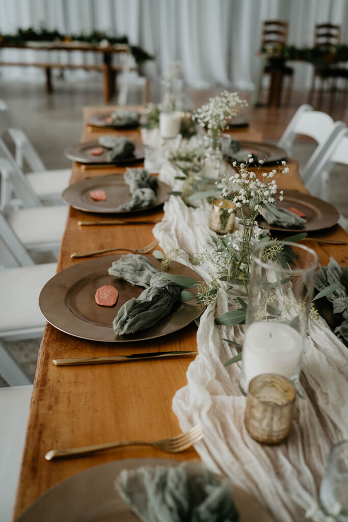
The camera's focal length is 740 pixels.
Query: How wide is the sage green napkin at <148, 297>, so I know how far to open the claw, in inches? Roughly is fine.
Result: 5 inches
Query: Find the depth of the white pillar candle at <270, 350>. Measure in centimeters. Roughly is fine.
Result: 110 centimeters
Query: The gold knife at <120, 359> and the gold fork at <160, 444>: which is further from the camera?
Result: the gold knife
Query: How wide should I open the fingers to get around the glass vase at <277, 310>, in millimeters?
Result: 90 millimeters
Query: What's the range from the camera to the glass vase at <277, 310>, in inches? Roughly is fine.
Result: 44 inches
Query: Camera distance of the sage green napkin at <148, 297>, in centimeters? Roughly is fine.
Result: 130 centimeters
